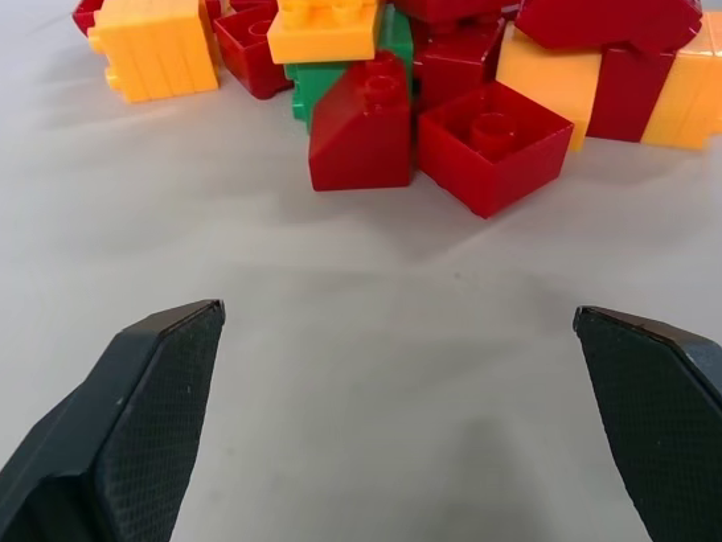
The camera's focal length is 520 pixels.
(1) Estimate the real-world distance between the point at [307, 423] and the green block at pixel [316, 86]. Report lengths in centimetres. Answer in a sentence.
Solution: They're about 11.6 cm apart.
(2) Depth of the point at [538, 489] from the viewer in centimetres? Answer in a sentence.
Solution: It's 10.6 cm away.
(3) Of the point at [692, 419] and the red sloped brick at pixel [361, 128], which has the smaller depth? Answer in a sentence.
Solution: The closer one is the point at [692, 419].
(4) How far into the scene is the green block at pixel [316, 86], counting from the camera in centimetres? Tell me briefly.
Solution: 18.0 cm.
